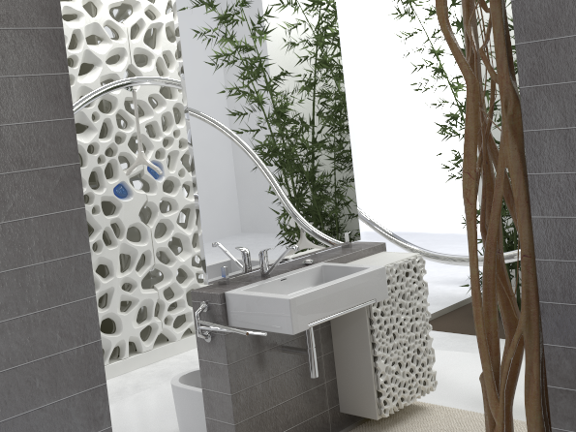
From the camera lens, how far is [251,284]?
12.7 ft

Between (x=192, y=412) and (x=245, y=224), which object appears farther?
(x=192, y=412)

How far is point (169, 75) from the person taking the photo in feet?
21.4

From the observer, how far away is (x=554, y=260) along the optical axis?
2643 mm

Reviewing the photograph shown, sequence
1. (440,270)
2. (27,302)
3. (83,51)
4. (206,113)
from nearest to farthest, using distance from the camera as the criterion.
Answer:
1. (27,302)
2. (206,113)
3. (83,51)
4. (440,270)

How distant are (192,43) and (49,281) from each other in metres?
1.64

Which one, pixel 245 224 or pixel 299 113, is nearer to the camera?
pixel 245 224

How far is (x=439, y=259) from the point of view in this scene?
5.19 m

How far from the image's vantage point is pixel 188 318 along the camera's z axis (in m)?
6.73

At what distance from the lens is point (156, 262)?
21.2 ft

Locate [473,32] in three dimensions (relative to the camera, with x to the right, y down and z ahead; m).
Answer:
(0.65, -0.64, 2.98)

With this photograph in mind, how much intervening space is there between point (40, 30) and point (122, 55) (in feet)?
12.8

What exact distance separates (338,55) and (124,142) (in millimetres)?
2285

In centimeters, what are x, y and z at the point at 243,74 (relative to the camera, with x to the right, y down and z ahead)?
(-21, -67, 401)

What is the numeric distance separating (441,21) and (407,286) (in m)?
1.79

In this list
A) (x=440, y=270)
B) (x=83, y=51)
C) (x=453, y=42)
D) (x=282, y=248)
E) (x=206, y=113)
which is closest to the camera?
(x=453, y=42)

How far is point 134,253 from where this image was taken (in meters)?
6.34

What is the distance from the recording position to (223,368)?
12.5 feet

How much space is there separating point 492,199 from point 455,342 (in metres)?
3.30

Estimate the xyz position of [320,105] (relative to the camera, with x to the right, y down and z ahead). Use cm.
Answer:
(17, -57, 440)

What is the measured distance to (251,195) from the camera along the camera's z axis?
4.05 m

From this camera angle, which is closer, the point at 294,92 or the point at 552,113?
the point at 552,113

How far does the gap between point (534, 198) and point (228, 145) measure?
1.68 metres
